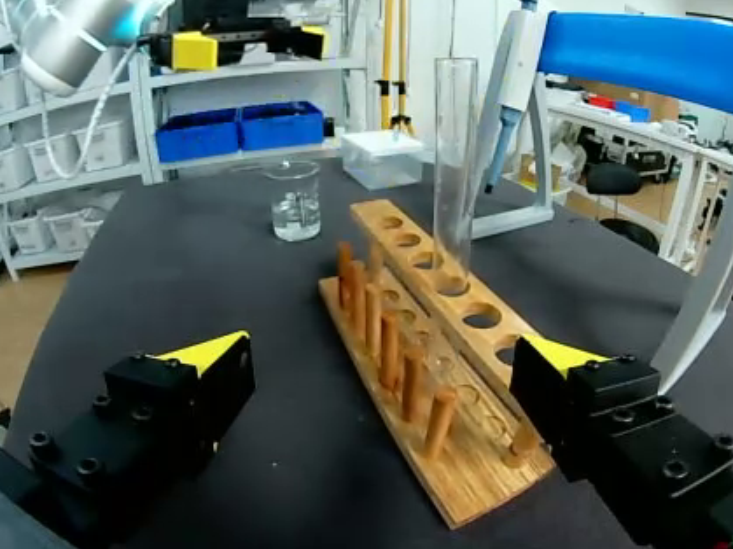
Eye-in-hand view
Question: Estimate the distance that separates the rack located at column 471, row 404 and the tube located at column 453, row 168. (in centimetres)
Answer: 14.6 centimeters

Question: the depth at the tube located at column 453, row 168? (in centimetres)
Answer: 16.9 centimeters

Question: When you look at this picture and think about how far things are from the camera, which would you say is nearer, point column 380, row 310 or point column 504, row 100?
Answer: point column 380, row 310

Question: Tell me the distance between point column 628, row 331 and point column 396, row 252. (in centimetres)
Answer: 22.9 centimeters

